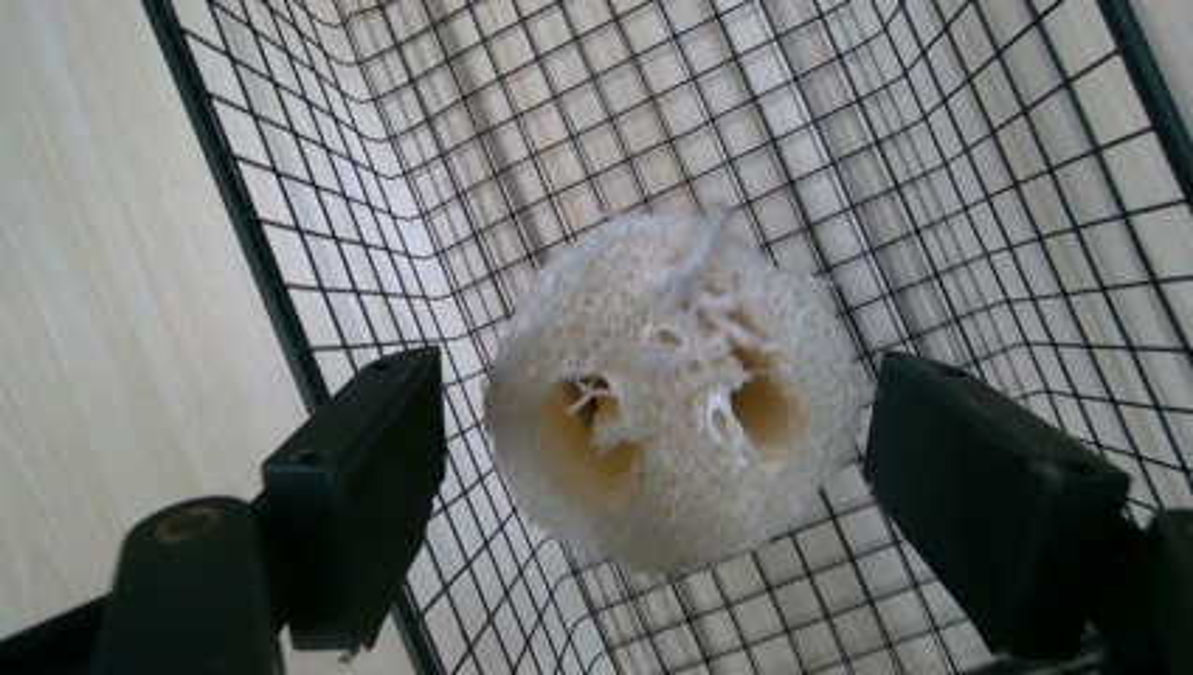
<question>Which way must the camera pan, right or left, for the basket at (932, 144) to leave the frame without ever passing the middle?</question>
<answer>left</answer>
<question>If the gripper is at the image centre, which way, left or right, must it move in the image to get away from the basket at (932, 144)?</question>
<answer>left</answer>
